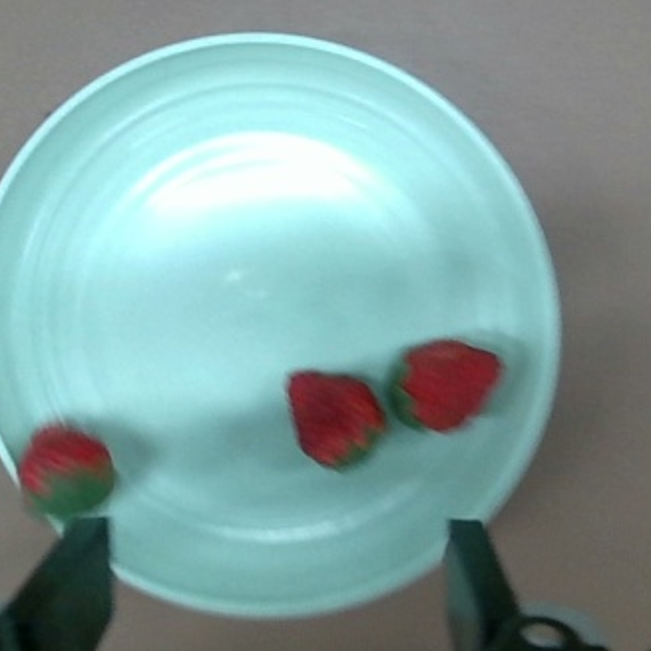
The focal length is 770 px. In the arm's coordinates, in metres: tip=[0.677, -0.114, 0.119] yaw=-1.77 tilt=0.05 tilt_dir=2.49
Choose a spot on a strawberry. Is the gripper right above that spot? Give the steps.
Strawberry: pixel (341, 421)
Where the gripper would land: (302, 404)
Error right in the image ≈ 0.013 m
Error up in the image ≈ -0.004 m
Image right, in the arm's axes = (cos(yaw), sin(yaw)) = (cos(-1.77), sin(-1.77)) = (-0.198, -0.980)
Image up, in the arm's axes = (-sin(yaw), cos(yaw)) = (0.980, -0.198)
Move = error right × image right + error up × image up = 0.013 × (-0.198, -0.980) + (-0.004) × (0.980, -0.198) = (-0.006, -0.012) m
Target = tip + move = (0.677, -0.114) + (-0.006, -0.012) = (0.671, -0.126) m
Length of the move = √((-0.006)² + (-0.012)²) = 0.013 m
Lined up (within 0.02 m)? 0.013 < 0.02, so yes
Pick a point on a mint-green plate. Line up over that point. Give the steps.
Mint-green plate: pixel (247, 210)
Where the gripper would land: (302, 404)
Error right in the image ≈ -0.018 m
Error up in the image ≈ 0.065 m
Image right, in the arm's axes = (cos(yaw), sin(yaw)) = (cos(-1.77), sin(-1.77)) = (-0.198, -0.980)
Image up, in the arm's axes = (-sin(yaw), cos(yaw)) = (0.980, -0.198)
Move = error right × image right + error up × image up = -0.018 × (-0.198, -0.980) + 0.065 × (0.980, -0.198) = (0.067, 0.005) m
Target = tip + move = (0.677, -0.114) + (0.067, 0.005) = (0.744, -0.109) m
Length of the move = √(0.067² + 0.005²) = 0.067 m
Lined up before the move (within 0.02 m)? 0.067 ≥ 0.02, so no
